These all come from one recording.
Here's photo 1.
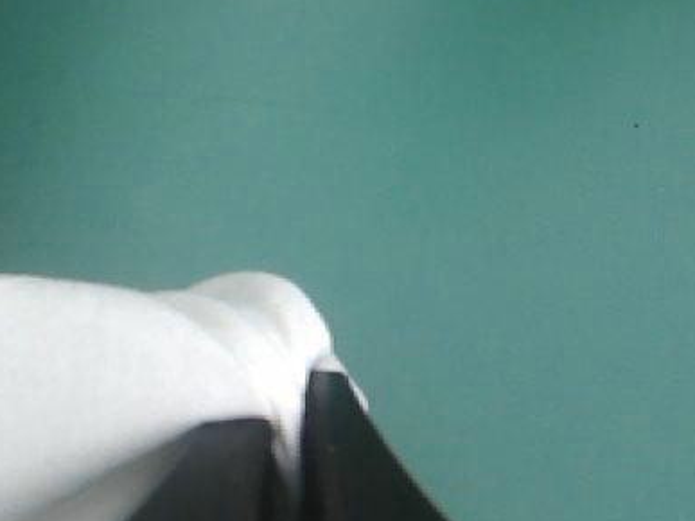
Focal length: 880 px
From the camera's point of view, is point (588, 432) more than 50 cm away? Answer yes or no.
No.

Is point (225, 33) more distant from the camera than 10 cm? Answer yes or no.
Yes.

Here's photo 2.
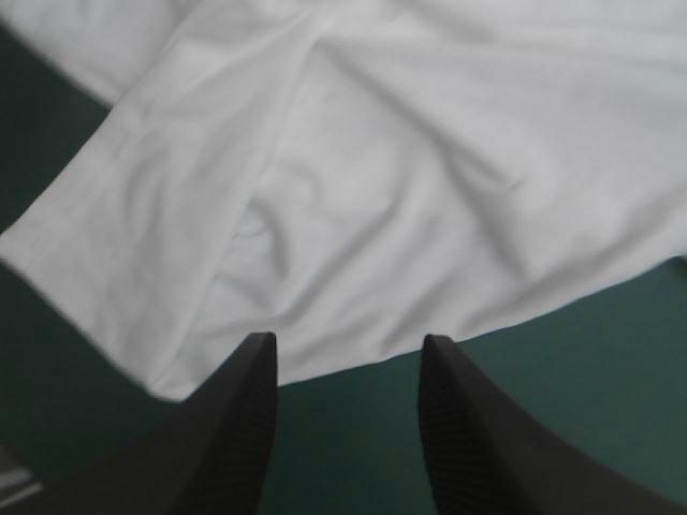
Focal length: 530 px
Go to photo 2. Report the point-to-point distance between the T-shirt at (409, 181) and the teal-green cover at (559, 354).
11.6 cm.

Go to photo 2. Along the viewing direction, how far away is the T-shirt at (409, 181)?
27.1 cm.

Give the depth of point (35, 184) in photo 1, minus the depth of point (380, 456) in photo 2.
-5.3 cm.

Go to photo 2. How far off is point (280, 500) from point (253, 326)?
9.2 cm.

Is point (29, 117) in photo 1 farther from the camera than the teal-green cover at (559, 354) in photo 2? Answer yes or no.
No.

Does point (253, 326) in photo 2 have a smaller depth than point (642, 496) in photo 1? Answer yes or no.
No.

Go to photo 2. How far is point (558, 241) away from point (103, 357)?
24.2 cm.

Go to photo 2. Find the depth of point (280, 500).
27.7 cm.

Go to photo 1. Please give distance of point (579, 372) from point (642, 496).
3.3 cm.

